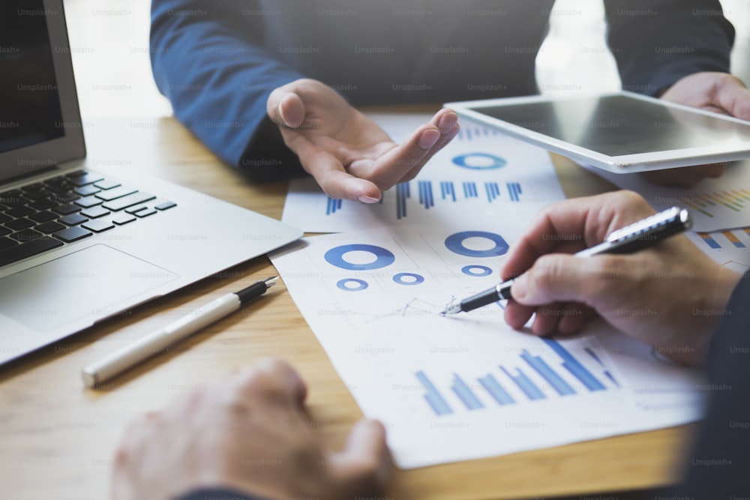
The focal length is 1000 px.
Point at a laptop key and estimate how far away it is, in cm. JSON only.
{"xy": [128, 201], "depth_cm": 72.5}
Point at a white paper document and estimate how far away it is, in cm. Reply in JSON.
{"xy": [466, 351], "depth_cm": 58.7}
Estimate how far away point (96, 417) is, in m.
0.535
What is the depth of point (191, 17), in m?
0.959
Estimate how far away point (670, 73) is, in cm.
94.9
